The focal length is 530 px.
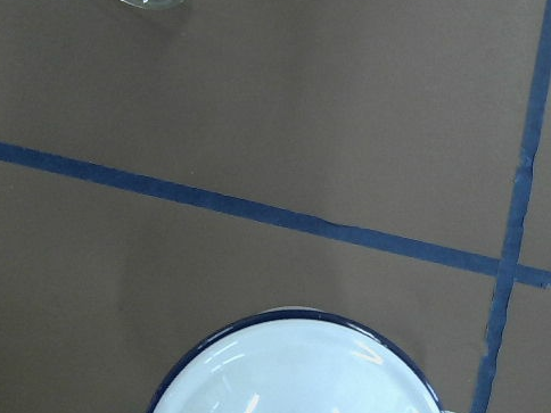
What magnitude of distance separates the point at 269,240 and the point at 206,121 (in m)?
0.07

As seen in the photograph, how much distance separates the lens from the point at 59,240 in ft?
0.95

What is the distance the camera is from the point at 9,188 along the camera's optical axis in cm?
29.2

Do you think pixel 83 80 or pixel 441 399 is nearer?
pixel 441 399

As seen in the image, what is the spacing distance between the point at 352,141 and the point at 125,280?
14.3cm

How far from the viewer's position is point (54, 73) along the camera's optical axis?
298 millimetres

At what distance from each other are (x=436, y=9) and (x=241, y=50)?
11.1cm

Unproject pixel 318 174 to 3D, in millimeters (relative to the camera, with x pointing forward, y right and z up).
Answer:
(287, 23, 17)

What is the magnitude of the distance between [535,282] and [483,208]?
0.05 meters

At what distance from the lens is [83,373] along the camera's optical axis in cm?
28.1

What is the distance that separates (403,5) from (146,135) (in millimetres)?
160

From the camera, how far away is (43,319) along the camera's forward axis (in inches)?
11.21

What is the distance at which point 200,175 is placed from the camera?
11.39 inches

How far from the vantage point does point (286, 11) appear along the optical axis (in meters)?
0.30

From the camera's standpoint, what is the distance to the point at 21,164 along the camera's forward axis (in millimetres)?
293

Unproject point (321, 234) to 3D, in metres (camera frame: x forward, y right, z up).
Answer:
(0.284, 0.025, -0.015)

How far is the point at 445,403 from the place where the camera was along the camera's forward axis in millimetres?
273

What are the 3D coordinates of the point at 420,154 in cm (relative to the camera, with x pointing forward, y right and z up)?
(28.6, 7.9, 2.9)

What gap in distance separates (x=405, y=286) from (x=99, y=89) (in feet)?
0.65

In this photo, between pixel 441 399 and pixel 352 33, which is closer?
pixel 441 399

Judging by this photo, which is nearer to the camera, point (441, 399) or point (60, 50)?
point (441, 399)
